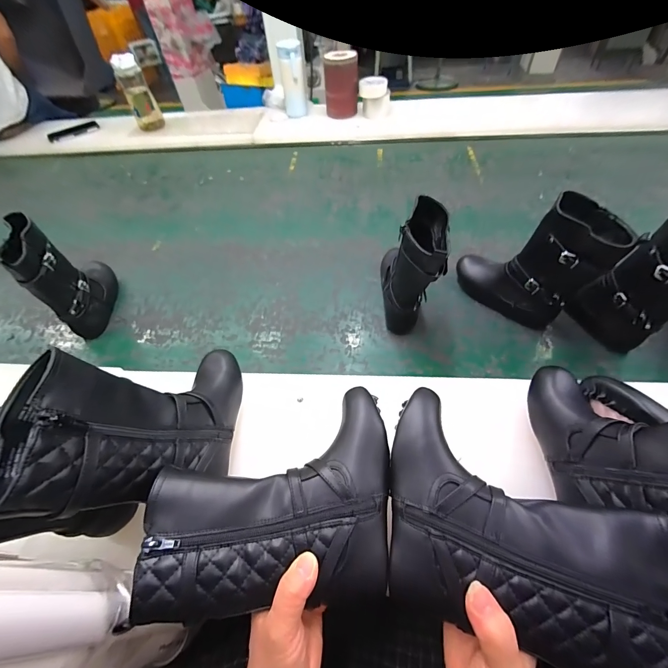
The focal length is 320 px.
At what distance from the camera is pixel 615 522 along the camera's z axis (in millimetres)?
244

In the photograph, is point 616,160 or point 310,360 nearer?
point 310,360

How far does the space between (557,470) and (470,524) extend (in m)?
0.14

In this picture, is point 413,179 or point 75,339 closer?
point 75,339

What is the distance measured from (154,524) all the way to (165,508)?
0.042 feet

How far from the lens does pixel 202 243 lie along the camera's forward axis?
0.74 m

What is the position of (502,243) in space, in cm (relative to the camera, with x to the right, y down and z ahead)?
(36.3, -19.6, 68.5)

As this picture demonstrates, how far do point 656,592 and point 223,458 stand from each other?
1.245ft

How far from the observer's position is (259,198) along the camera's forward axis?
2.770 feet

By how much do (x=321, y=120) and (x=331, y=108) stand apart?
4.9 centimetres

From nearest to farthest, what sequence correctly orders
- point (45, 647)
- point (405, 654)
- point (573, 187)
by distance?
point (45, 647) → point (405, 654) → point (573, 187)

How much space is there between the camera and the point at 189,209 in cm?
83.9

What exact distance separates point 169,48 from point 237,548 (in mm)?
1744

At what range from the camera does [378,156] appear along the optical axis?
95.7 cm

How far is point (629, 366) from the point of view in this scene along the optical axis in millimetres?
490

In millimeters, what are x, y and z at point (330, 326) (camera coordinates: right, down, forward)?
(-6, -14, 567)

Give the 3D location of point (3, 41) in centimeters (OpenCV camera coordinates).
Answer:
(-108.4, -96.2, 104.3)

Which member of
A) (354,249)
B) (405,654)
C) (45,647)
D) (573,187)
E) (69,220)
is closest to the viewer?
(45,647)

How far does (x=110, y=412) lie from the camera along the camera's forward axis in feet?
0.87

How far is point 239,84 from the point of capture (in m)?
1.20

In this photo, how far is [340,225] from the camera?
742mm

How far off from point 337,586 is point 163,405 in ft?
1.32

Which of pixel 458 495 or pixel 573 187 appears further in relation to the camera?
pixel 573 187
